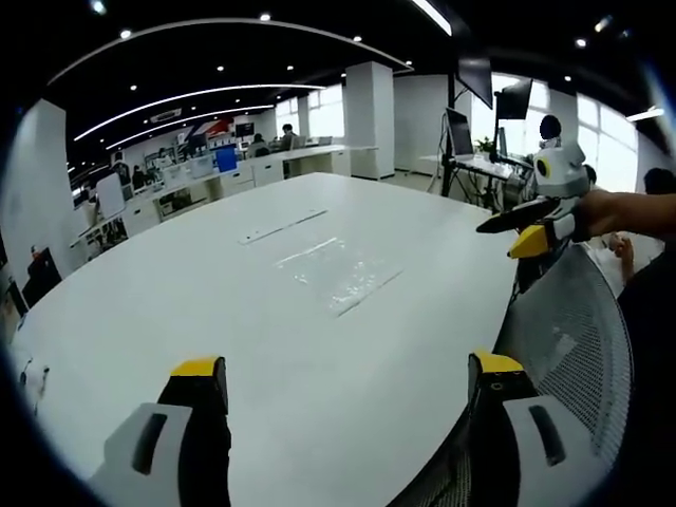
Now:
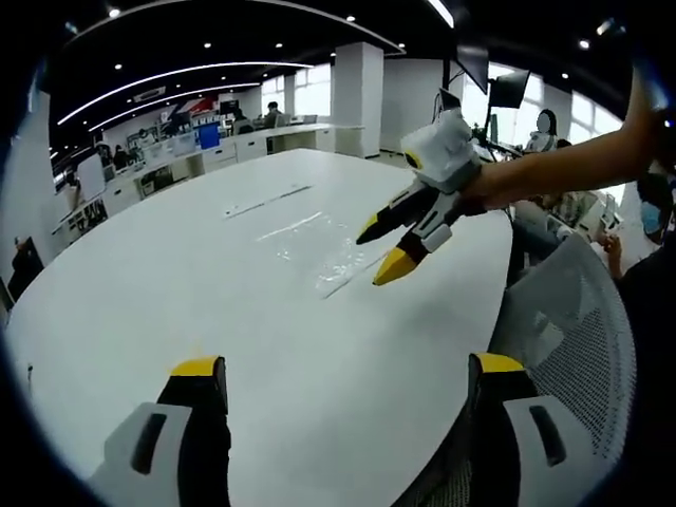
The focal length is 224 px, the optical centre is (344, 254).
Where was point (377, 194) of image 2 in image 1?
[391, 218]
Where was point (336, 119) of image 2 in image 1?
[350, 140]
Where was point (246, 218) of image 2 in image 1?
[265, 242]
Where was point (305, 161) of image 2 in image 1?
[322, 185]
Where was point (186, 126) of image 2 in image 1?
[203, 148]
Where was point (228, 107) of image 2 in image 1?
[244, 129]
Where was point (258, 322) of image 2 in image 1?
[276, 339]
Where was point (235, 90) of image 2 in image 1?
[249, 112]
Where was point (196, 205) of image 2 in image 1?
[217, 229]
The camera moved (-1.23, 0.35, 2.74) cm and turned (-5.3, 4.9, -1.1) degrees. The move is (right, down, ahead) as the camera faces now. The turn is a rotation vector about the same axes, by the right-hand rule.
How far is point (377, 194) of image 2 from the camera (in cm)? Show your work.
Same point in image 1: (391, 218)
Lens distortion: small
With the camera's turn undone = (391, 218) rotated by (5.3, -4.9, 1.1) degrees = (373, 198)
Shift in x = 373 - 377 = -4 px, too small to triangulate
Depth by eye ≈ 61.9 cm
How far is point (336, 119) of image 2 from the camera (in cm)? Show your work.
Same point in image 1: (350, 140)
Lens distortion: too large to triangulate
Depth by eye ≈ 410.3 cm
